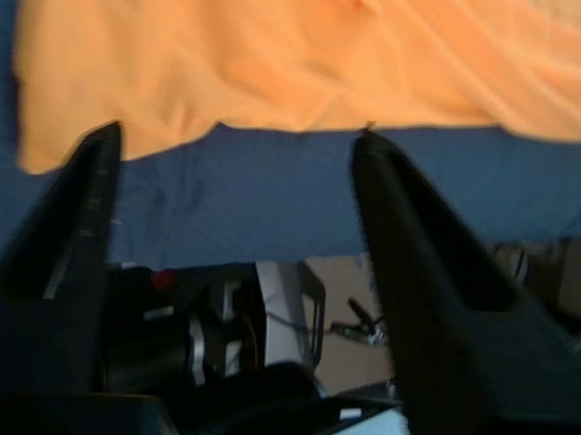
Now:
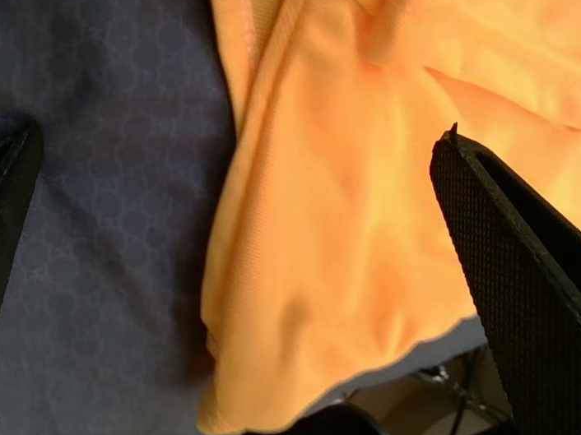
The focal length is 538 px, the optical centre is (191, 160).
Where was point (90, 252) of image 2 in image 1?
out of view
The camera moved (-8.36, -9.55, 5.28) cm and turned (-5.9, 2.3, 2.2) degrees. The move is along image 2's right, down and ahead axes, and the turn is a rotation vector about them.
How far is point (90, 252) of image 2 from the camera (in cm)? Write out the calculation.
Match in image 1: out of view, so can't triangulate
Depth ≈ 12.8 cm
